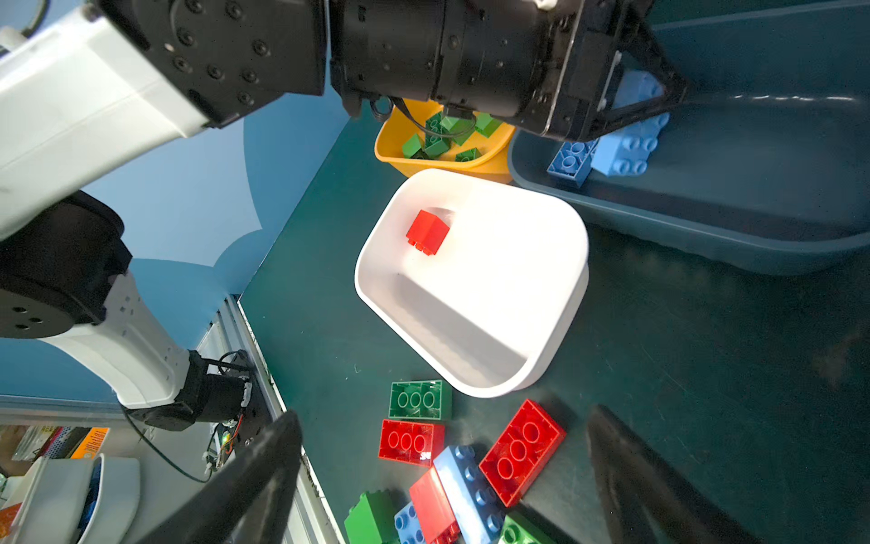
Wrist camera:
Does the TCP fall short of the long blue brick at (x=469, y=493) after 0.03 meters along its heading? Yes
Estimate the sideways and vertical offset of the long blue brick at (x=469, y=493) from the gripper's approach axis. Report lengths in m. 0.025 to the right; 0.167 down
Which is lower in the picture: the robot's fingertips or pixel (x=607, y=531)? Pixel (x=607, y=531)
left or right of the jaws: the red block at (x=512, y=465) right
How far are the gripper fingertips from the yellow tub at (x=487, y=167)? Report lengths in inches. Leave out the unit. 11.1
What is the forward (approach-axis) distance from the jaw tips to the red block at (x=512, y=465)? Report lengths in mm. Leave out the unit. 73
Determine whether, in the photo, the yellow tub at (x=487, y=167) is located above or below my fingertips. Above
